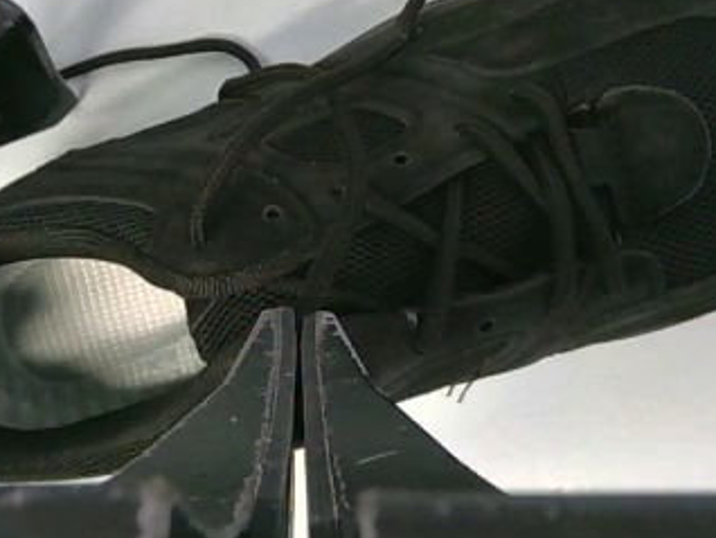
In the actual world, the point at x=435, y=271 is how far from the point at x=638, y=34?
(A) 18 mm
(B) 75 mm
(C) 9 mm
(D) 36 mm
Answer:
(B)
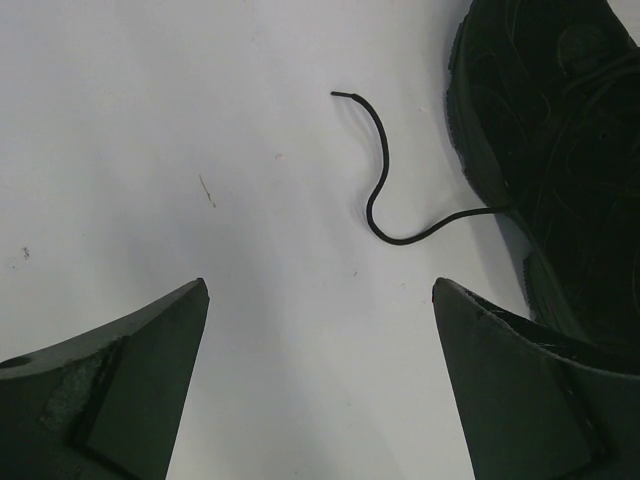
In the actual world, the point at x=180, y=313 is how far from the point at x=147, y=191?
(A) 98 mm
(B) 192 mm
Answer:
(B)
